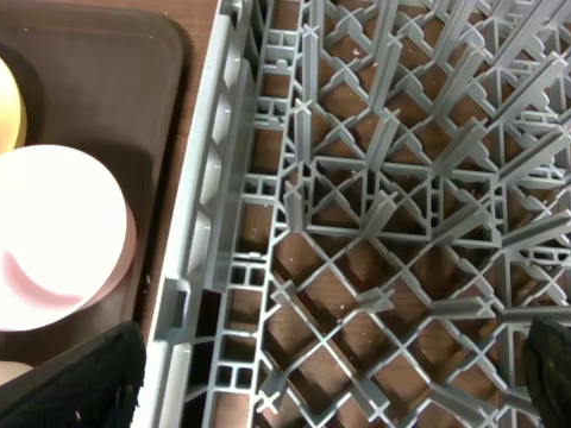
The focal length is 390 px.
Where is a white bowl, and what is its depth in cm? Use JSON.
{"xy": [46, 249], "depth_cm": 28.3}
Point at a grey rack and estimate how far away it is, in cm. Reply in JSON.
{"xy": [427, 178], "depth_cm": 30.0}
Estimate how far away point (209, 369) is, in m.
0.257
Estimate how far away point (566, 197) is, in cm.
30.5
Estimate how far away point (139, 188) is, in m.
0.301
